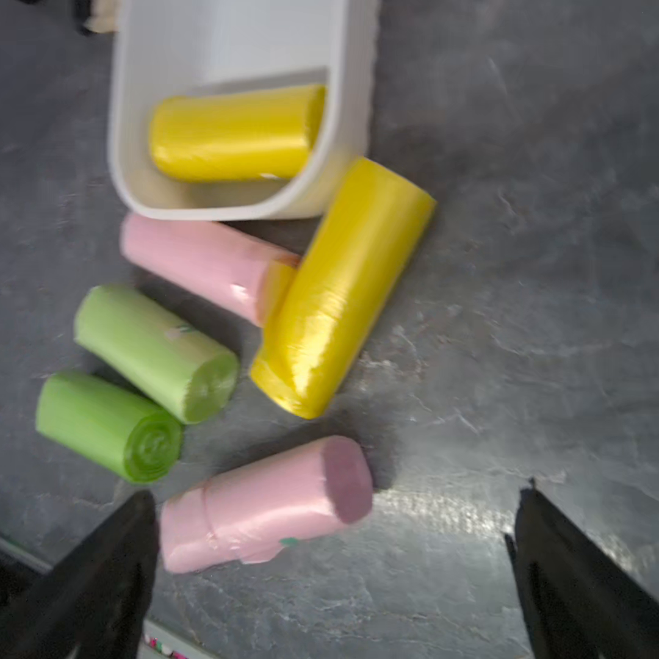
Input: Suppose the pink trash-bag roll near (302, 493) is dragged straight away from the green roll near (172, 361). Which way does it move in the camera's view, left or right?
Output: Right.
Input: Sweeping a sheet leftward across the whole view, which ends up covered first: the pink trash-bag roll near (302, 493) or the green roll near (172, 361)?
Output: The pink trash-bag roll.
Input: A scan reads the image's pixels row by row starting from the top. Which does it reach first, the green roll near (172, 361) or the pink trash-bag roll near (302, 493)?
Output: The green roll.
